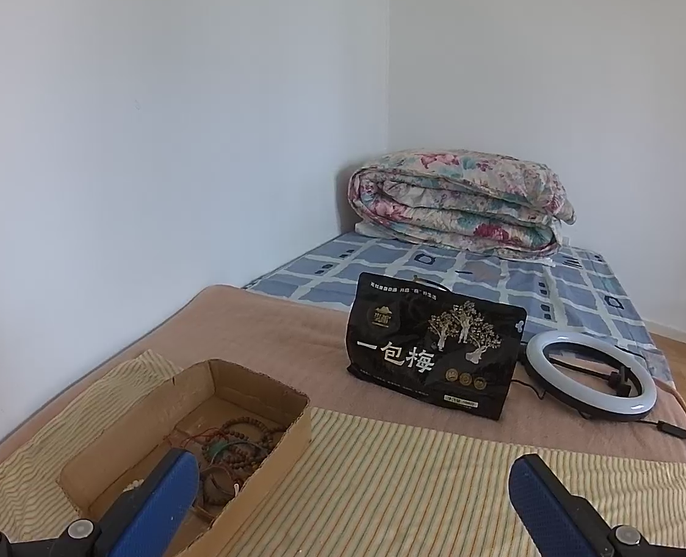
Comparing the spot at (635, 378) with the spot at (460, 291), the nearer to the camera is the spot at (635, 378).
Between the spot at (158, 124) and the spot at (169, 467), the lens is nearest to the spot at (169, 467).
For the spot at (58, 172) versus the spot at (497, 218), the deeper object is the spot at (497, 218).
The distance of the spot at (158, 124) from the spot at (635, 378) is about 958 mm.
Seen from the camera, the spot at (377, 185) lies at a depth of 1261 mm.
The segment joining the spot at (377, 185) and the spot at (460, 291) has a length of 543 mm.
